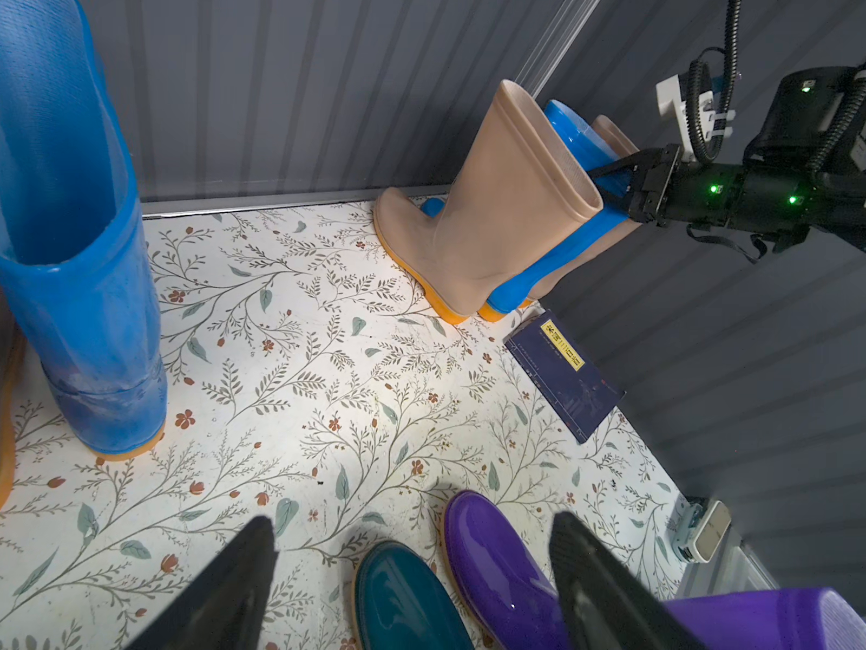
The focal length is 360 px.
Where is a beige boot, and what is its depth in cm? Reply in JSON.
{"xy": [524, 195], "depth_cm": 40.7}
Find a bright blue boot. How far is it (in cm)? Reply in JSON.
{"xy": [29, 152], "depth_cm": 20.2}
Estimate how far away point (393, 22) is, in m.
0.455
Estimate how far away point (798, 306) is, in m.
0.490
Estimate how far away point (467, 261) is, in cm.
49.3
